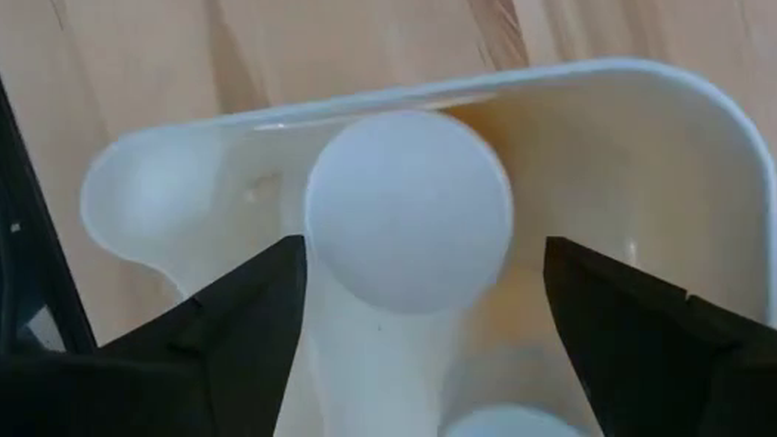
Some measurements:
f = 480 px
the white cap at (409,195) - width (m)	0.043
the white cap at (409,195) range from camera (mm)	98
